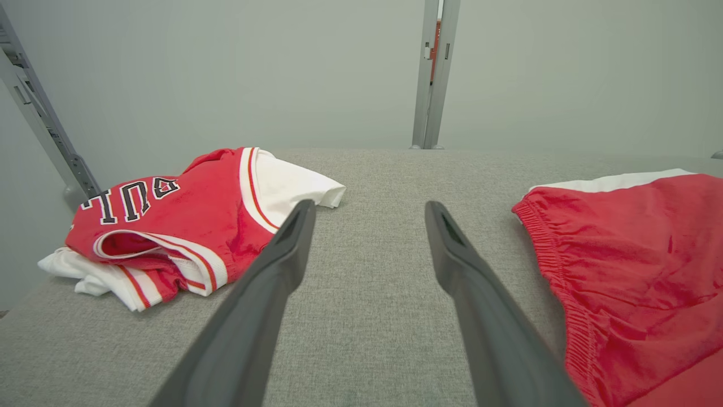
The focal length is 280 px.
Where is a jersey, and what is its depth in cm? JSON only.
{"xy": [181, 225], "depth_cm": 24.2}
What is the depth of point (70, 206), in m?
0.583
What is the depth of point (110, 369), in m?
0.173
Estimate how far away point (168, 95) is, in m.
0.693
